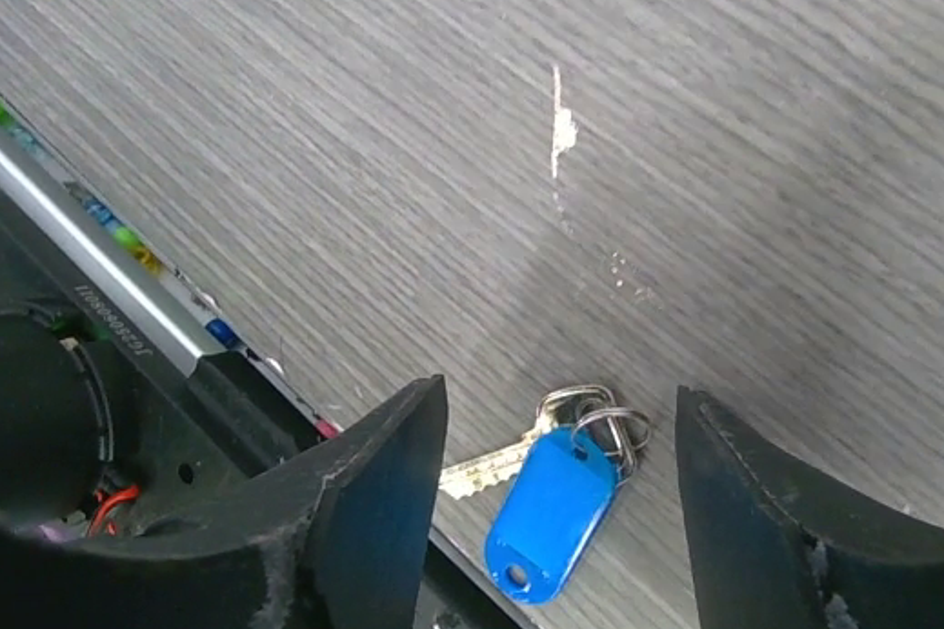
[request] Let's figure out how wide the blue key at column 561, row 495 is. [cm] Reply in plain English.
[reply] Maybe 2.1 centimetres.
[request] How far from the camera would you say the blue key at column 561, row 495 is in cm? Reply in plain English.
[reply] The depth is 15.7 centimetres.
